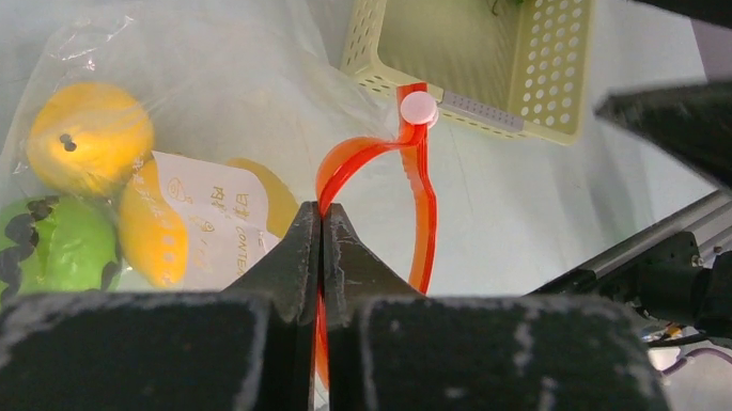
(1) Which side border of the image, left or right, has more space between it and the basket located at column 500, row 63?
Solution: left
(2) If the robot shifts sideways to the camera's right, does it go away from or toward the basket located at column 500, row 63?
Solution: toward
